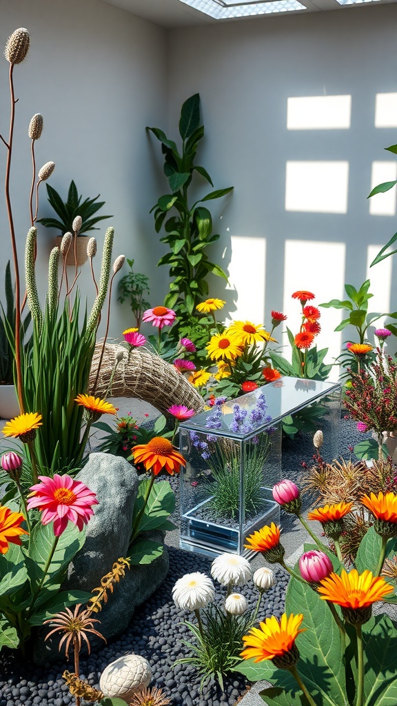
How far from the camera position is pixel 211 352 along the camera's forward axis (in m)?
3.59

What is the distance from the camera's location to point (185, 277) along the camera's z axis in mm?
5410

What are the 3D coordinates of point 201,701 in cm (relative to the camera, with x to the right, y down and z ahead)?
(1, 90, 171)

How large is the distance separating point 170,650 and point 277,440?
41.5 inches

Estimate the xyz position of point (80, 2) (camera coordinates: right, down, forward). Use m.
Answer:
(-0.80, -2.40, 4.51)

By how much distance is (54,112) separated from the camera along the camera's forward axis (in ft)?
14.6

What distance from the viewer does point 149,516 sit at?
223cm

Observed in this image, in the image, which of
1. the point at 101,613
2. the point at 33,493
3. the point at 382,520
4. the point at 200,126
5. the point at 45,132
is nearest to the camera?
the point at 382,520

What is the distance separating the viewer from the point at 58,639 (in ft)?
6.00

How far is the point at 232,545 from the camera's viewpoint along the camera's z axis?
252 cm

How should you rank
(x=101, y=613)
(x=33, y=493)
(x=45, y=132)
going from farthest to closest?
(x=45, y=132), (x=101, y=613), (x=33, y=493)

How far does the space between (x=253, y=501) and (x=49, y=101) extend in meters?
3.13

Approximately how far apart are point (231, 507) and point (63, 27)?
348 centimetres

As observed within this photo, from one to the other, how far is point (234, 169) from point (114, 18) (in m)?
1.42

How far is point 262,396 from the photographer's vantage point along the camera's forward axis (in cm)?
297

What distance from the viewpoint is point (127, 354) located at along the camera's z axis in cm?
310

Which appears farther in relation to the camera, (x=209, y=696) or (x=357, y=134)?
(x=357, y=134)

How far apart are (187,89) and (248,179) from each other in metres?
0.96

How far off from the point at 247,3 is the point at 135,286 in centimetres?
220

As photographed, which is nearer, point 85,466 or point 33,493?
point 33,493

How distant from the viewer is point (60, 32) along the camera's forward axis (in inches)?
172

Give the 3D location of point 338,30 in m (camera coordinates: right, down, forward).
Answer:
(0.99, -2.28, 4.67)

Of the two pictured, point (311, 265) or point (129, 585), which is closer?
point (129, 585)
